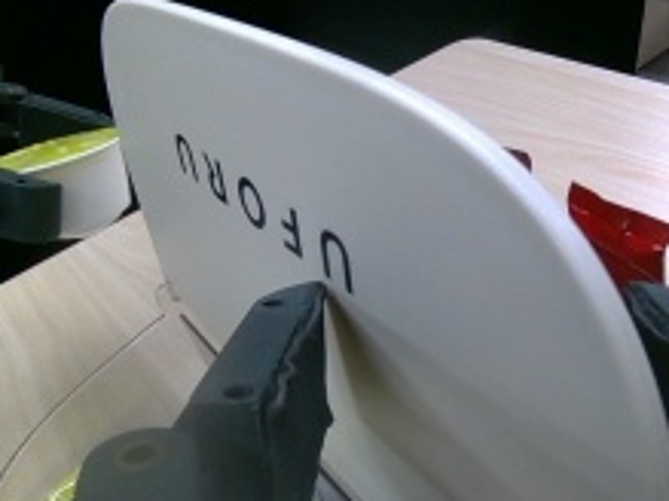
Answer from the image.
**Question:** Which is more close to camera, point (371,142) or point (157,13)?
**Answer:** point (371,142)

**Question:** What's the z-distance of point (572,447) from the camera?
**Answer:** 6.9 cm

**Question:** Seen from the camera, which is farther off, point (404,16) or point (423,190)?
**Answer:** point (404,16)

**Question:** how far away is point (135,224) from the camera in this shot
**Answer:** 51.8 cm

